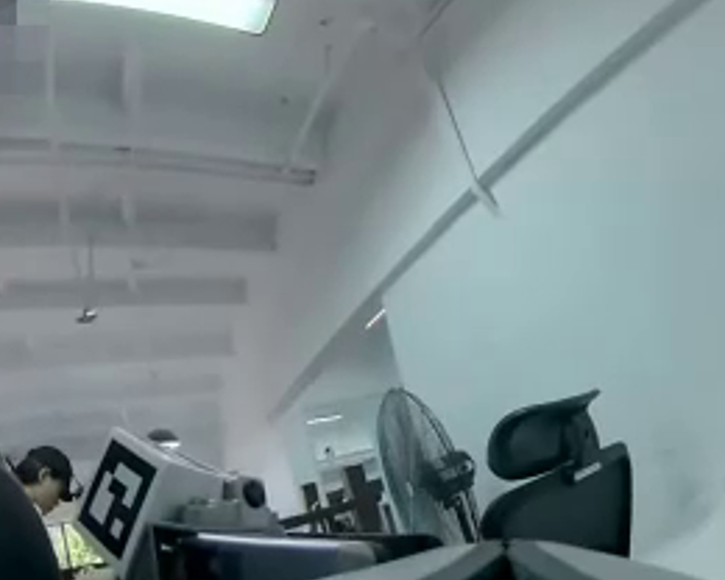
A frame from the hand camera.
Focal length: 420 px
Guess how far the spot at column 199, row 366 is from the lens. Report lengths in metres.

Roughly 5.260 m.

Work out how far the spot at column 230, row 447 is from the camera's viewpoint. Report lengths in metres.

Its depth is about 5.414 m.

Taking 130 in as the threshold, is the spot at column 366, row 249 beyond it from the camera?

nope

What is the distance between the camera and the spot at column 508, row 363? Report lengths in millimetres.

Roughly 1557 mm from the viewpoint.

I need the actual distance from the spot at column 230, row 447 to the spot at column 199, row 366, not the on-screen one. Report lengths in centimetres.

Roughly 110.4 cm.

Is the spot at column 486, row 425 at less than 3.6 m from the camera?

yep

